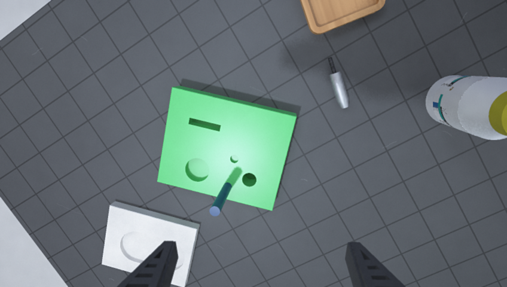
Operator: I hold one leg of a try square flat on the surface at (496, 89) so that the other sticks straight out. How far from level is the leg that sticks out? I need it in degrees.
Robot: 23°
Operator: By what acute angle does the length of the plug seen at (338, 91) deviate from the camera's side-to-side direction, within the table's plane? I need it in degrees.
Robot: 70°
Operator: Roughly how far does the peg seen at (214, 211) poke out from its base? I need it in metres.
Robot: 0.05 m
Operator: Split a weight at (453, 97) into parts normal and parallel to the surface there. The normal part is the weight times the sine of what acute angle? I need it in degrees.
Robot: 0°
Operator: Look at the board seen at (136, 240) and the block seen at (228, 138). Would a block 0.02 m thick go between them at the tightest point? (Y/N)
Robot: Y
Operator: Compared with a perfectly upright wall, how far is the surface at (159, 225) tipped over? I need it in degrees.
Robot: 90°
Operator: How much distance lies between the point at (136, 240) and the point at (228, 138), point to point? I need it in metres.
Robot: 0.15 m
